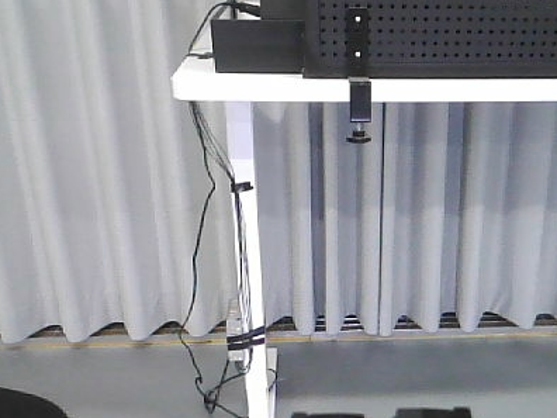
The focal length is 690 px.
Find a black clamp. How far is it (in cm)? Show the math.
Location: (356, 20)
Endpoints: (357, 7), (359, 142)
Span in the image = √((359 - 357)² + (142 - 7)²) = 135 px
Physical span ≈ 18.2 cm
Distance from the camera = focal length × physical span / span in the image = 690 × 18.2 / 135 = 93.0 cm
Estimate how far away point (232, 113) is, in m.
1.189
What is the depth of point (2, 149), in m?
1.690
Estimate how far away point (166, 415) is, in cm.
161.6
